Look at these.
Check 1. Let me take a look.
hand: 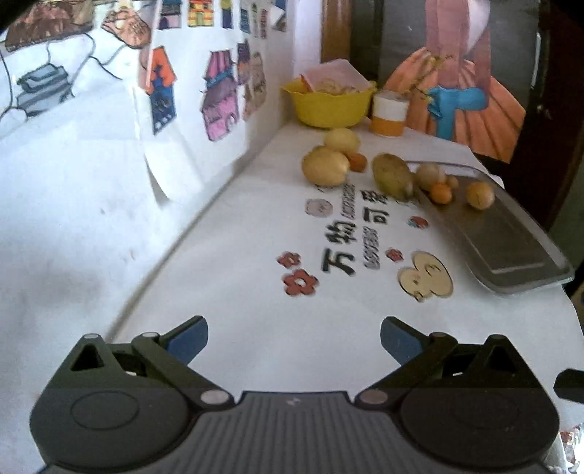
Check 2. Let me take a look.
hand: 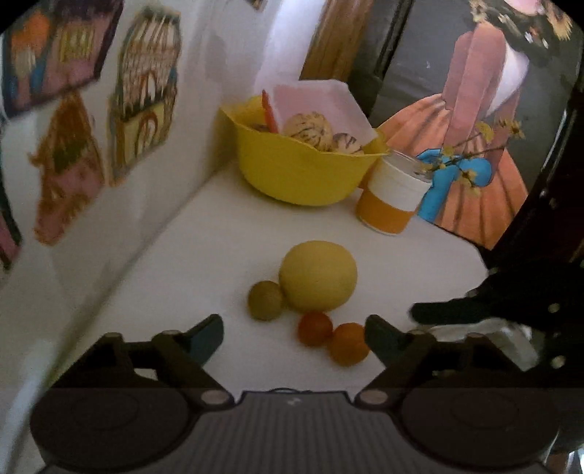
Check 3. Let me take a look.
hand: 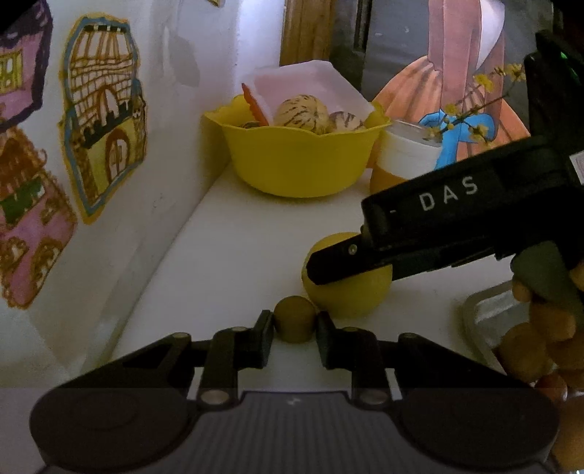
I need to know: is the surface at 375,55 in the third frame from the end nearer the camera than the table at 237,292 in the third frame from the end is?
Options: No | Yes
No
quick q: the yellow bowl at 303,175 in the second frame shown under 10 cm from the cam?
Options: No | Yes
No
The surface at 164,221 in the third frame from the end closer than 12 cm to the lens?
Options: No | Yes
No
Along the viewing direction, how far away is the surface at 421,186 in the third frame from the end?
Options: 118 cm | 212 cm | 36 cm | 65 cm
36 cm
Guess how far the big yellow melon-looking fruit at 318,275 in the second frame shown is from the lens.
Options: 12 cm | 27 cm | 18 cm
18 cm
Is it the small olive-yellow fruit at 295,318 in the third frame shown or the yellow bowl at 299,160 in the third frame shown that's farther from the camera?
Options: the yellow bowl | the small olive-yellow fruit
the yellow bowl
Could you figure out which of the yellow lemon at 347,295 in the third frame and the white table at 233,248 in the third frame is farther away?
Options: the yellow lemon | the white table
the white table
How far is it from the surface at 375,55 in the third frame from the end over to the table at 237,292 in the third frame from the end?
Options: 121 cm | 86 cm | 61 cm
86 cm
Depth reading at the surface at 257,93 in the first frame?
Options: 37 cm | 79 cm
37 cm
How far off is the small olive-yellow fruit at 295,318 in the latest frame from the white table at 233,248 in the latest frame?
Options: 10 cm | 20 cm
10 cm
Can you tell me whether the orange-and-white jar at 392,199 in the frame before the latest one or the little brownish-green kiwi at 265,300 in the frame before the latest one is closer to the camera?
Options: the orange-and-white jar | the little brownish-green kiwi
the little brownish-green kiwi
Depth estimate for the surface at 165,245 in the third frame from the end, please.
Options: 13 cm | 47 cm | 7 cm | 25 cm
25 cm
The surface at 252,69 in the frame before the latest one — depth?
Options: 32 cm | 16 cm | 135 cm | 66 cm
32 cm
